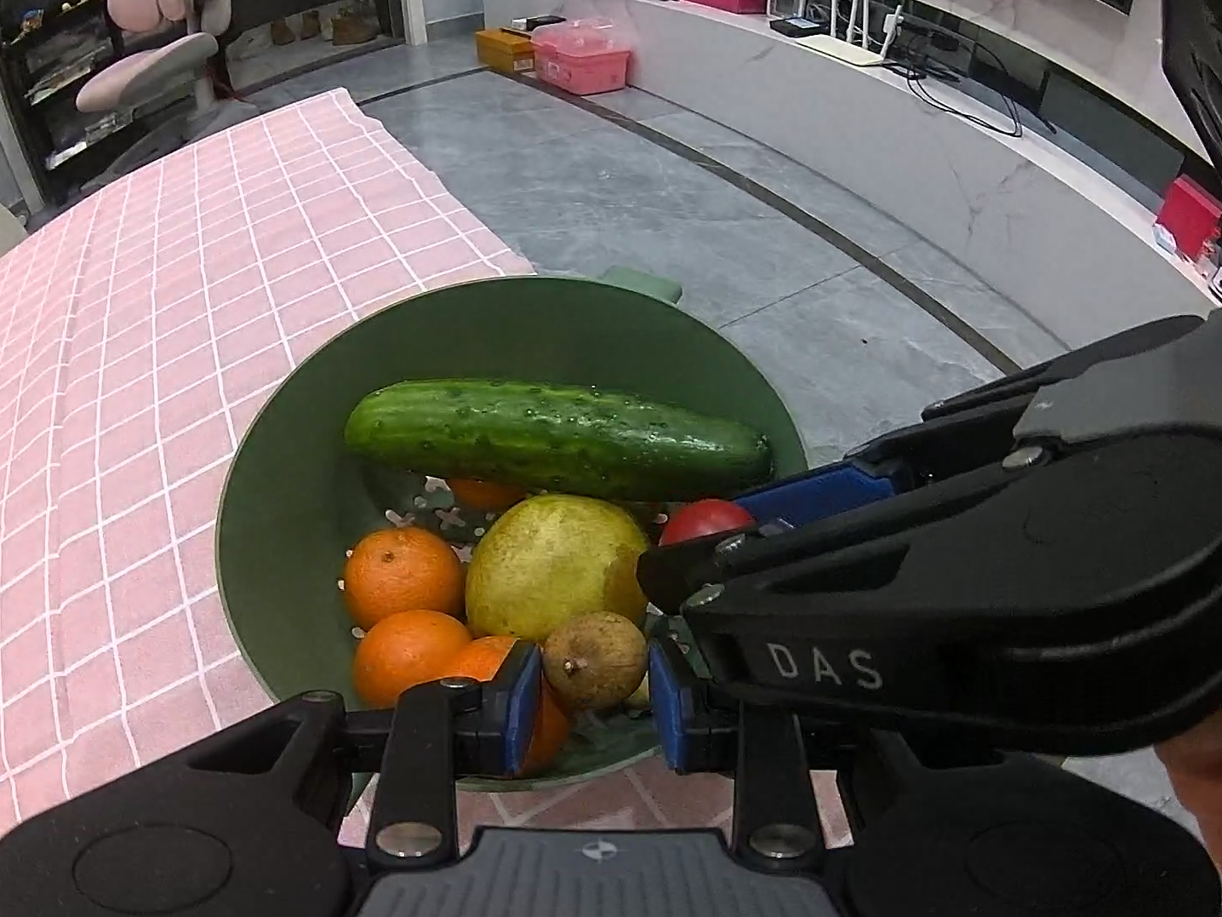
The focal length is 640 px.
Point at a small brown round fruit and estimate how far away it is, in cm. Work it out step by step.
Position in the image: (595, 658)
Opposite edges: (588, 613), (605, 711)
Size in the image = sqrt((605 - 588)^2 + (711 - 613)^2) = 99 px
Actual size ≈ 2.4 cm
Distance = focal length * actual size / size in the image = 640 * 2.4 / 99 = 15.5 cm
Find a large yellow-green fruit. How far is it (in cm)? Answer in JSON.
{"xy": [552, 564], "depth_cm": 19.3}
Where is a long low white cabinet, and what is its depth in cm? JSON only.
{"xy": [934, 140], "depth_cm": 99.9}
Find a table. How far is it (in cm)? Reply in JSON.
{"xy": [128, 378], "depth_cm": 33.0}
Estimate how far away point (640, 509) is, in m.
0.228
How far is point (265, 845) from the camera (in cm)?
5.3
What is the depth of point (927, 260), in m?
1.114
